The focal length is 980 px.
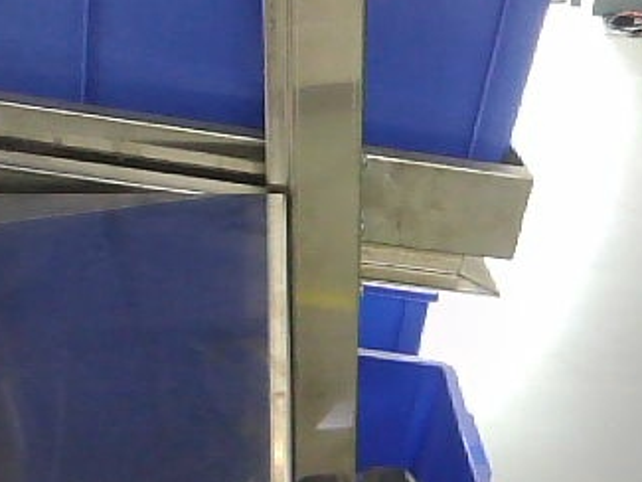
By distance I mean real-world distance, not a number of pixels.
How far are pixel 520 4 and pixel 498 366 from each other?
1.298 meters

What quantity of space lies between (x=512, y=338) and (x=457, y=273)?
130.0 centimetres

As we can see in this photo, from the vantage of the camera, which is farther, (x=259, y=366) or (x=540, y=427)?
(x=540, y=427)

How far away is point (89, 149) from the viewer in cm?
69.8

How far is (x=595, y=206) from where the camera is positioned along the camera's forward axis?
2684mm

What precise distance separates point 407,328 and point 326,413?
0.836 meters

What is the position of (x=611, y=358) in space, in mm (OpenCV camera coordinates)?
(587, 238, 1956)

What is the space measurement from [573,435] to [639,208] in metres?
1.131

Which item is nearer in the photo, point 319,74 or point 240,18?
point 319,74

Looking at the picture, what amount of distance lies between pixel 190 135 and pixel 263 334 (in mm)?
252

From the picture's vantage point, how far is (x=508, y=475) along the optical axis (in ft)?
5.306

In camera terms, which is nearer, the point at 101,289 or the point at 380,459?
the point at 101,289

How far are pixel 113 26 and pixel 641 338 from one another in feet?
5.211

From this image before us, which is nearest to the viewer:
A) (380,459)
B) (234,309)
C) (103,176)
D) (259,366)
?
(259,366)

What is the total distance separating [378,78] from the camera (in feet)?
2.408

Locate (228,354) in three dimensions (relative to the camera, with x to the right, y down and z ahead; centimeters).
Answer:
(-4.4, 5.3, 45.6)

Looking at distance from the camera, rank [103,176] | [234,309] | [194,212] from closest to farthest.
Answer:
1. [234,309]
2. [194,212]
3. [103,176]

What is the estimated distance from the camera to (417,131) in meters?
0.752

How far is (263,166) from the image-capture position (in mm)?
689

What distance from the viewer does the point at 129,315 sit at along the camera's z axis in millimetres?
492

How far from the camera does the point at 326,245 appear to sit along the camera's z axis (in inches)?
26.46

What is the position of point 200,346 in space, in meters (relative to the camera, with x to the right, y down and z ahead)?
(-0.057, 0.050, 0.463)

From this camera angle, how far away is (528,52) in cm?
72.6
